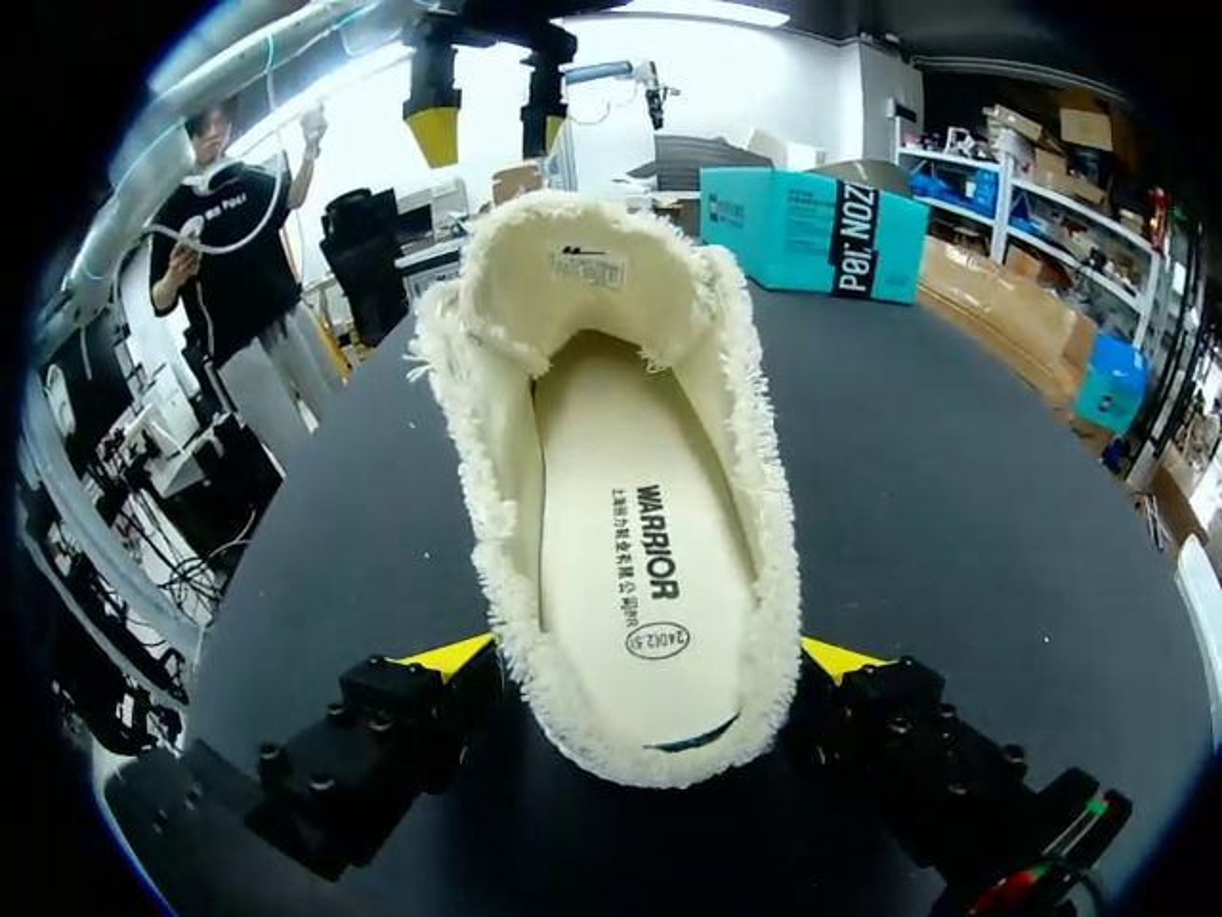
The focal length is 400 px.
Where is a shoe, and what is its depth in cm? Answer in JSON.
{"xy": [587, 354], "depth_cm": 16.2}
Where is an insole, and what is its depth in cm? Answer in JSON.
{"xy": [646, 597], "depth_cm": 10.8}
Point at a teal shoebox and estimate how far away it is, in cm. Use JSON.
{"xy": [799, 230], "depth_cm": 34.2}
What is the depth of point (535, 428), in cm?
14.7
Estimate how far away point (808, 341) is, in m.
0.299
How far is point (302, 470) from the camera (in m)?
0.214
